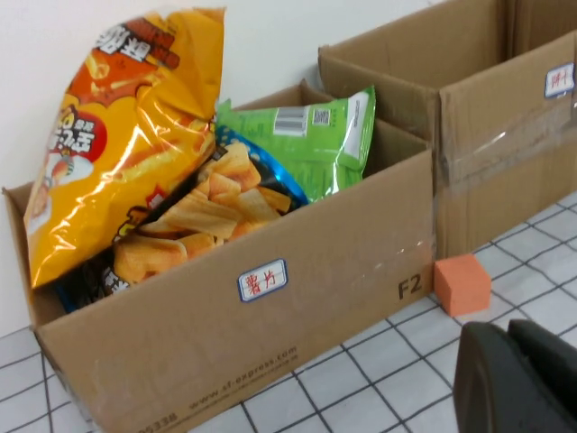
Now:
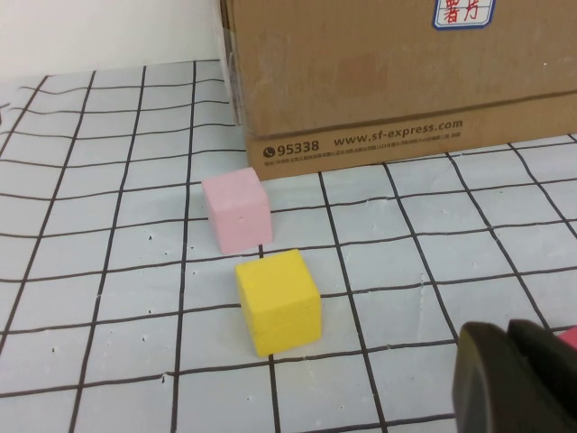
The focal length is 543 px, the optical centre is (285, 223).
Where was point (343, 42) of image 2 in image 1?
[168, 342]
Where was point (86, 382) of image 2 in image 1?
out of view
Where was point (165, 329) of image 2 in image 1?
out of view
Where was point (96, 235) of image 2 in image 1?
out of view
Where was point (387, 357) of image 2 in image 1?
out of view
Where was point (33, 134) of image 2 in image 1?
out of view
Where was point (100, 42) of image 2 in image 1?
out of view
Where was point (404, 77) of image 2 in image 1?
[232, 341]
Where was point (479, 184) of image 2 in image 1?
[326, 401]
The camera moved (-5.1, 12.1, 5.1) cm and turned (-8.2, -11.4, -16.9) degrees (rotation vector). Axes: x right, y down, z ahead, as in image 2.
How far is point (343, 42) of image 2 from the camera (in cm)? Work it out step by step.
Same point in image 1: (168, 342)
Lens distortion: small
Without the rotation = (168, 342) rotated by (8.2, 11.4, 16.9) degrees = (261, 240)
Disparity in y = 240 - 42 = 198 px
Pixels from centre = 240 - 223 = 17 px
Depth = (focal length * move down - pixels from centre * move ahead) / disparity = (543 * 12.1 - 17 * 5.1) / 198 = (6570.3 - 86.7) / 198 = 6483.6 / 198 = 32.7 cm
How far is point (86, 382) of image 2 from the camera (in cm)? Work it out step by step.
Same point in image 1: out of view, so can't triangulate
Estimated depth ~ 27.8 cm
